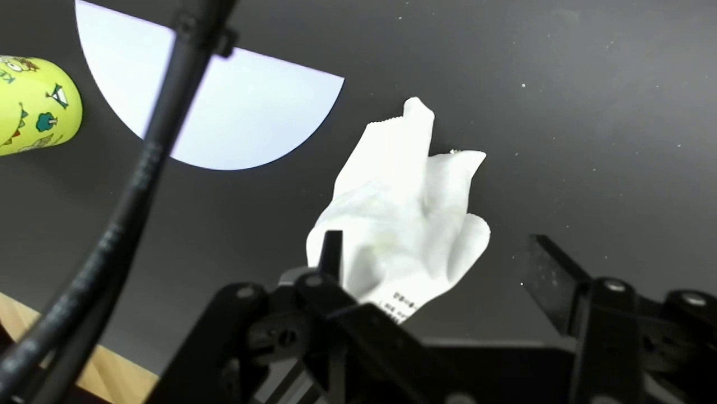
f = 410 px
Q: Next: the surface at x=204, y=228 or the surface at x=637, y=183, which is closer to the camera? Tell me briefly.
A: The surface at x=637, y=183, it seems.
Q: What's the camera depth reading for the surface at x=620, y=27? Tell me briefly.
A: Close to 13.3 inches.
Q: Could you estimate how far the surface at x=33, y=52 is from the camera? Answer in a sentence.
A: It's 15.9 inches away.
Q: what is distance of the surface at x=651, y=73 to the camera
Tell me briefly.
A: About 13.6 inches.
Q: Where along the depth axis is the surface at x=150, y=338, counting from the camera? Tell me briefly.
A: About 19.3 inches.
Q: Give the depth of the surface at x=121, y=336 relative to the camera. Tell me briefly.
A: 19.4 inches from the camera.
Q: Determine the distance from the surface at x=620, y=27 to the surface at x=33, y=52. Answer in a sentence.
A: I get 21.2 inches.
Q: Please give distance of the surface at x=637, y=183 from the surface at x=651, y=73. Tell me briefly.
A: Just about 3.7 inches.
